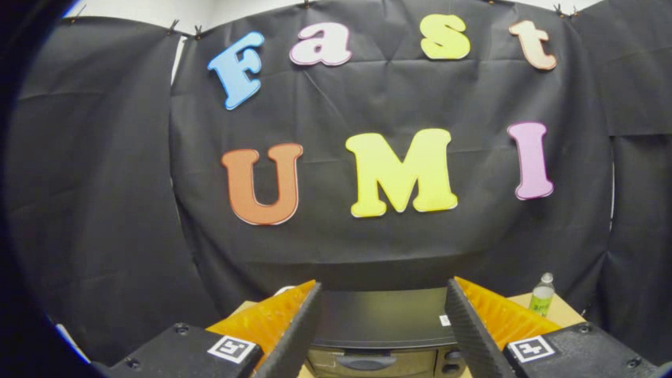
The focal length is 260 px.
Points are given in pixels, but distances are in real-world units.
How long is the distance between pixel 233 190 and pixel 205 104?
459mm

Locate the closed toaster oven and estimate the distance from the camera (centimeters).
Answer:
(384, 340), 39.5 centimeters

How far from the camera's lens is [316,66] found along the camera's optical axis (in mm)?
858

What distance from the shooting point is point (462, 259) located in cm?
77.7

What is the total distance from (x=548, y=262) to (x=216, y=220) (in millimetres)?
1334

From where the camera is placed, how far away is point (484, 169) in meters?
0.762

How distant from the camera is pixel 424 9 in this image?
76.5 cm

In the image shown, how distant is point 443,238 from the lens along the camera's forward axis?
0.790 metres

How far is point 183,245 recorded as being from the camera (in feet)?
3.080

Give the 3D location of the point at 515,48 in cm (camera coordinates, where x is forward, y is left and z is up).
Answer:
(69.7, -69.6, 67.9)

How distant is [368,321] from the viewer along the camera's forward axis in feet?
1.539

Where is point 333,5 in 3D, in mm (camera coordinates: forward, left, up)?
(833, 69, 901)

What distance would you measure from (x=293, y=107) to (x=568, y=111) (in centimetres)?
109.3

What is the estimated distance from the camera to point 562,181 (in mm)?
694

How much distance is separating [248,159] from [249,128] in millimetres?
135
